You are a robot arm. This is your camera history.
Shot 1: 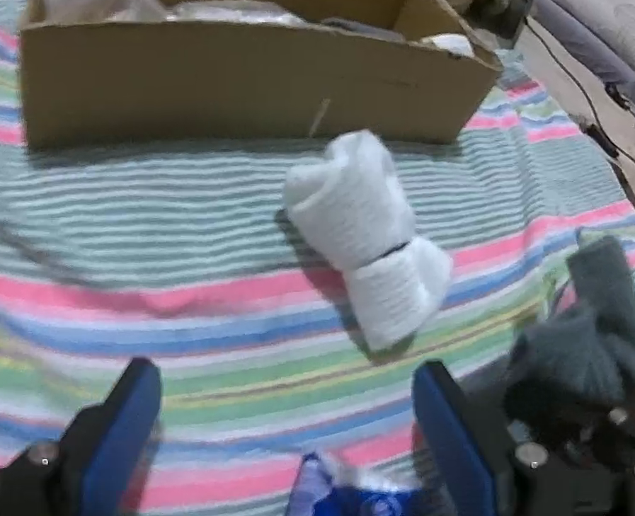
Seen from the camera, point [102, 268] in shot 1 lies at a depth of 0.150 meters.
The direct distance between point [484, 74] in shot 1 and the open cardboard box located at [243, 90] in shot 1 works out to 0.138 meters.
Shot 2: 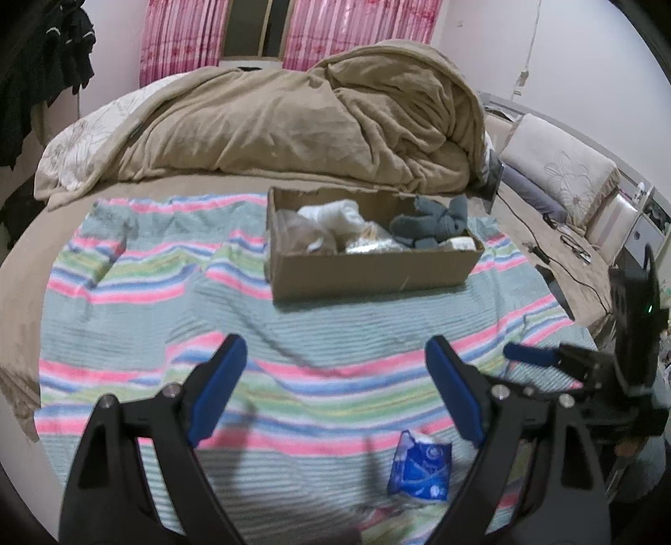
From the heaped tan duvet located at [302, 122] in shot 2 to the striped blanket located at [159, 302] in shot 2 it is 0.436 meters.
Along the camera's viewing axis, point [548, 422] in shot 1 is 0.144 meters out.
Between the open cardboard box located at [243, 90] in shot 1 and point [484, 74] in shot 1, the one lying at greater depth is point [484, 74] in shot 1.
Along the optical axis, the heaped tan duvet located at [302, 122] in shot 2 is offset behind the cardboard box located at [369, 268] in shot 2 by 0.223 meters.
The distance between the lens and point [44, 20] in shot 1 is 0.139 meters.
